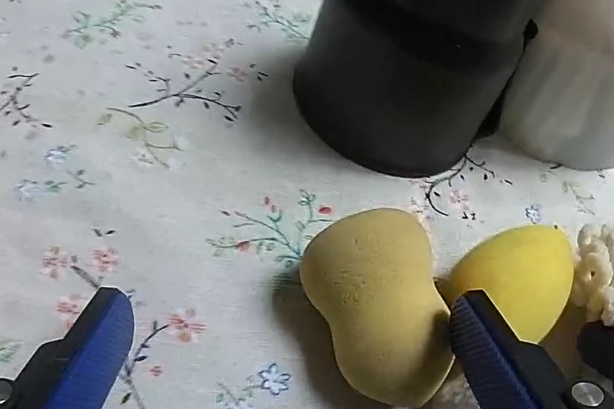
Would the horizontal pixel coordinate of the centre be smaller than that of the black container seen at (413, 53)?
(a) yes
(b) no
a
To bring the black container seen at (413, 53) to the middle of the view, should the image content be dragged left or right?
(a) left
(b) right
a
